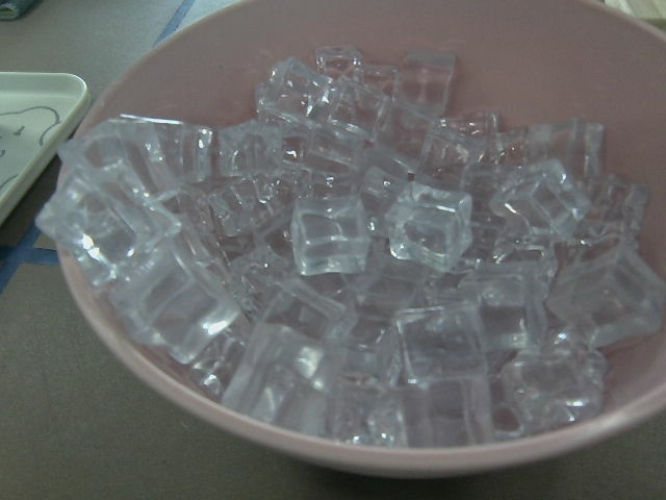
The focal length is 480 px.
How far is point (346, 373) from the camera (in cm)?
13.3
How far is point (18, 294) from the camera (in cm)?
23.7
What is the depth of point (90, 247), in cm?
12.2
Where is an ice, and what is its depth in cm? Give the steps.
Position in the image: (429, 218)
Edge pixels: (386, 217), (470, 236)
Apparent size = √((470 − 386)² + (236 − 217)²) = 86 px
Actual size ≈ 3.0 cm
Depth = focal length × actual size / apparent size = 480 × 3.0 / 86 = 16.7 cm
